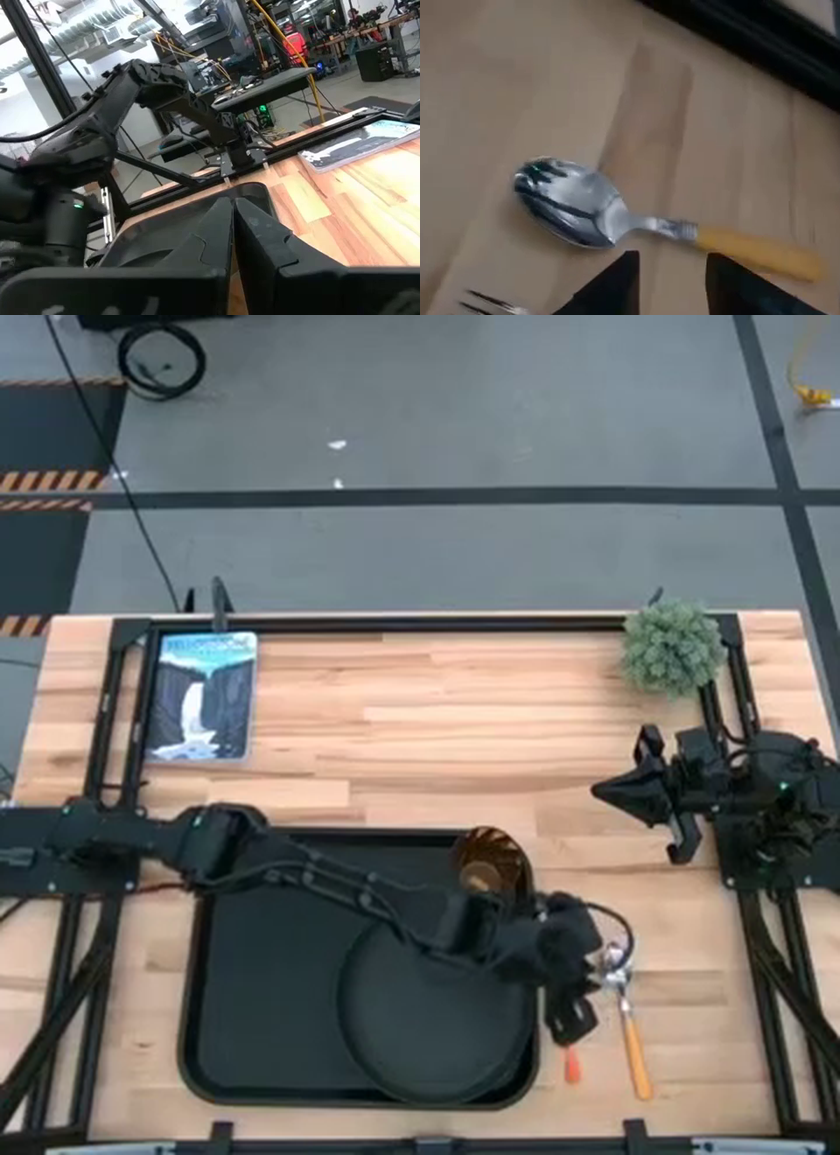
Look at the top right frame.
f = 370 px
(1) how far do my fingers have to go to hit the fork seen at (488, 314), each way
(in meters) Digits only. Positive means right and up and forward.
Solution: (-0.076, -0.039, 0.033)
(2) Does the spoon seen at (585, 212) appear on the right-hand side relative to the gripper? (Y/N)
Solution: N.
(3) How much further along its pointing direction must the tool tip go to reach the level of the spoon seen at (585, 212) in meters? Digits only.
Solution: 0.061
